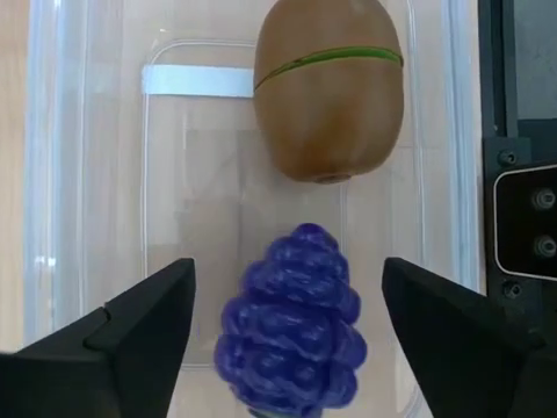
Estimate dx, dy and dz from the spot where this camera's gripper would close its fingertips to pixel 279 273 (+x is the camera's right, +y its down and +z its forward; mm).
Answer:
(-4, 0, 7)

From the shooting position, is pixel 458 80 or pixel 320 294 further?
pixel 458 80

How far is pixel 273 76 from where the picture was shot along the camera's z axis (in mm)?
125

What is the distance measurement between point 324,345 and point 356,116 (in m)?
0.069

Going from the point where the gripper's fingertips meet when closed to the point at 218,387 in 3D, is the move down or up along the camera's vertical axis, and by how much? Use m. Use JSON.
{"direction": "down", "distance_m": 0.051}

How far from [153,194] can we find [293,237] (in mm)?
59

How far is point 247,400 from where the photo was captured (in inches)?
4.19

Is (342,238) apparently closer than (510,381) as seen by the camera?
No

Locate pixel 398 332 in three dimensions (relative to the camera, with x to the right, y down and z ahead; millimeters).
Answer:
(31, 32, 99)

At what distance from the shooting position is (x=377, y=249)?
0.163 m

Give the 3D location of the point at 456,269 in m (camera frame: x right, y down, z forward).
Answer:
(0.078, 0.027, 0.169)

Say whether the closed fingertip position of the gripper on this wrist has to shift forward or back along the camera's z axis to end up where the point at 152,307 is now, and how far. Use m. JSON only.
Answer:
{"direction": "back", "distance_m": 0.037}

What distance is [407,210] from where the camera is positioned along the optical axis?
0.166 meters

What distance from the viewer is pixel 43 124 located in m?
0.139

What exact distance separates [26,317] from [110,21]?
11.9 centimetres

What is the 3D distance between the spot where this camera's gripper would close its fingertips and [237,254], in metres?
0.046

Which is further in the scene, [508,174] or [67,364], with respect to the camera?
[508,174]

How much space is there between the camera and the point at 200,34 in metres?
0.151

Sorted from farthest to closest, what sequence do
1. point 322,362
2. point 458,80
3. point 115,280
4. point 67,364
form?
point 458,80, point 115,280, point 322,362, point 67,364

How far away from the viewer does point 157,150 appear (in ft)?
0.480

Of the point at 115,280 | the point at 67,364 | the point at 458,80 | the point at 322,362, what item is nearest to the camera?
the point at 67,364

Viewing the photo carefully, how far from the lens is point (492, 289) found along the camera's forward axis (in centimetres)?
17.0

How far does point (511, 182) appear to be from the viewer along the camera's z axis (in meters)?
0.154

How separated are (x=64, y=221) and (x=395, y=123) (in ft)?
0.406

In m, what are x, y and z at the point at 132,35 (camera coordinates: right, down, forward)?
(-0.058, -0.069, 0.147)

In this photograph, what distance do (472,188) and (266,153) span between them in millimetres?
95
